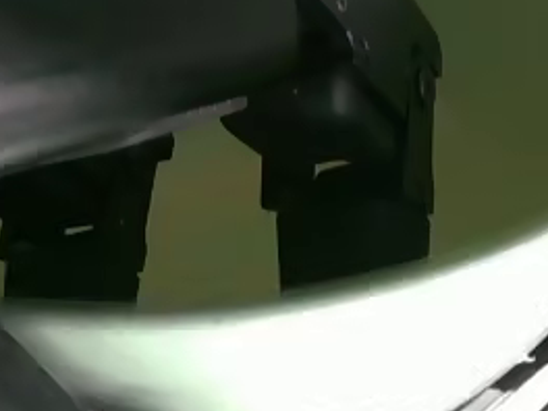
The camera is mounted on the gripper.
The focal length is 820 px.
Of point (x=140, y=55) and point (x=326, y=73), the more remote from the camera is point (x=326, y=73).
The distance from the camera to point (x=360, y=142) is 12.0 cm.
The distance from point (x=88, y=125) to point (x=57, y=409) is 4.4 cm.
Point (x=57, y=409) appears at a camera distance of 9.9 cm.
The difference in camera distance, point (x=52, y=235) minus point (x=73, y=100), is 5.8 cm.
